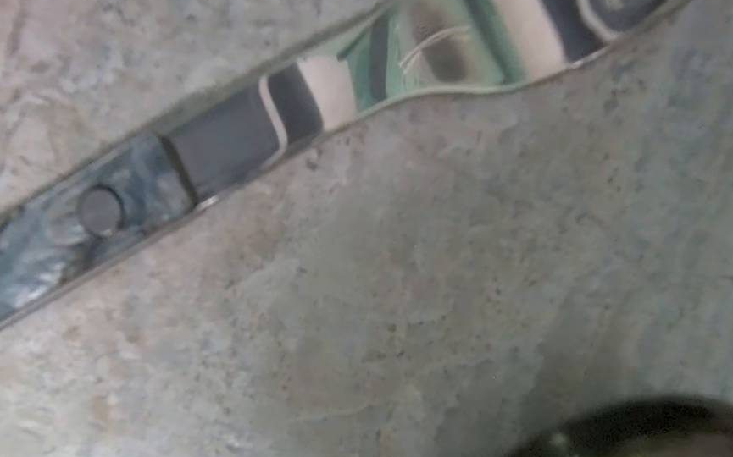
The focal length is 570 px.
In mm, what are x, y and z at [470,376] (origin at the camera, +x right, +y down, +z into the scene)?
(15, 20, 81)

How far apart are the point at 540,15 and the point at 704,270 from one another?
3.9 cm

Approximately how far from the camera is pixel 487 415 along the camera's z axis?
0.082m

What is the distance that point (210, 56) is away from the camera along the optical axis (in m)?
0.076

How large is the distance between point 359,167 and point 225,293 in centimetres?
2.5

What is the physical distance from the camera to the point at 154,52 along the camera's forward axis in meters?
0.076

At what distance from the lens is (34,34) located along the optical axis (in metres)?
0.075

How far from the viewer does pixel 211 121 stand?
7.7 centimetres

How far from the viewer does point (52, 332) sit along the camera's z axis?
79mm

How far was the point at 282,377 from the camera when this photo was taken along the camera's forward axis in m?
0.081

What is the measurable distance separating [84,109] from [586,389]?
7.8 centimetres

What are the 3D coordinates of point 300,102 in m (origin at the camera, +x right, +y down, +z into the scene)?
(-0.009, -0.015, 0.076)

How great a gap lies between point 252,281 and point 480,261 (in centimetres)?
3.2

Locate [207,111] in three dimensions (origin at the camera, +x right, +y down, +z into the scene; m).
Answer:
(-0.021, -0.014, 0.077)

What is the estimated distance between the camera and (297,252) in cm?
7.9

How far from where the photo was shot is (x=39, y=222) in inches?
3.04

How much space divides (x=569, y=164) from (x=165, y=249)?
5.6 cm
